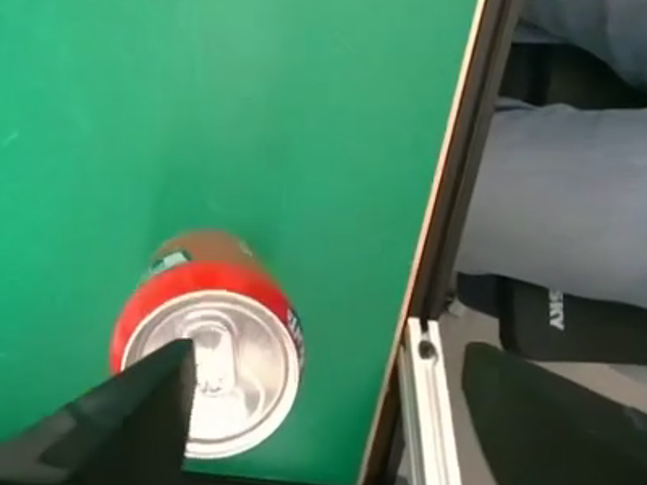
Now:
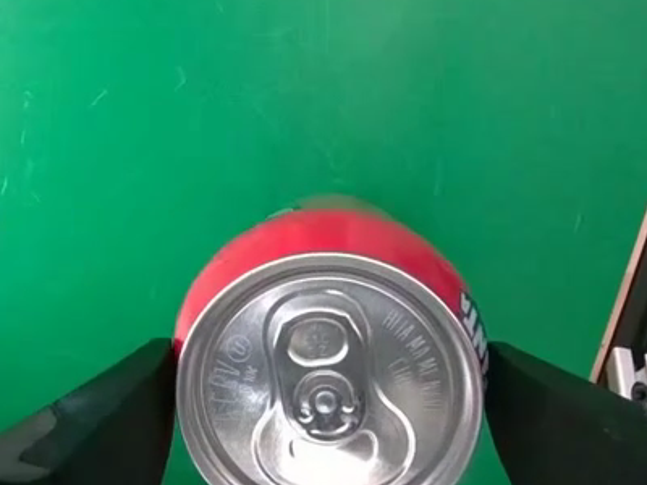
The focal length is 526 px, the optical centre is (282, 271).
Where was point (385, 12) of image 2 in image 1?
[242, 81]
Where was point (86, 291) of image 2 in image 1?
[2, 298]
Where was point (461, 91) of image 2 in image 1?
[298, 140]
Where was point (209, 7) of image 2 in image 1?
[105, 70]
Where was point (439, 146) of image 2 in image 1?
[284, 179]
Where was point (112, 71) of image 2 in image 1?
[22, 117]
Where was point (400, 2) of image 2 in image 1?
[252, 75]
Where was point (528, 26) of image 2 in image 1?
[341, 97]
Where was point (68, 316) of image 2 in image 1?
out of view
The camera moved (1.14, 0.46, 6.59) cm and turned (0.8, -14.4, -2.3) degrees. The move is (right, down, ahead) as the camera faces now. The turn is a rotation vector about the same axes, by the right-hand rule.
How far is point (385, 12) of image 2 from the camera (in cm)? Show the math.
Match in image 1: (242, 81)
Lens distortion: small
Without the rotation = (242, 81) rotated by (-0.8, 14.4, 2.3) degrees = (383, 88)
Shift in y = 88 − 12 = 76 px
Pixels from centre = 88 − 271 = -183 px
Depth = (focal length × move down − pixels from centre × move ahead) ÷ shift = (526 × 0.46 − (-183) × 6.59) ÷ 76 = (241.96 − (-1205.97)) ÷ 76 = 1447.93 ÷ 76 = 19.1 cm
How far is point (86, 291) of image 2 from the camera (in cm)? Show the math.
Match in image 1: (2, 298)
Lens distortion: small
Without the rotation = (2, 298) rotated by (-0.8, 14.4, 2.3) degrees = (153, 295)
Shift in x = 153 − 86 = 67 px
Pixels from centre = 153 − 282 = -129 px
Depth = (focal length × move right − pixels from centre × move ahead) ÷ shift = (526 × 1.14 − (-129) × 6.59) ÷ 67 = (599.64 − (-850.11)) ÷ 67 = 1449.75 ÷ 67 = 21.6 cm
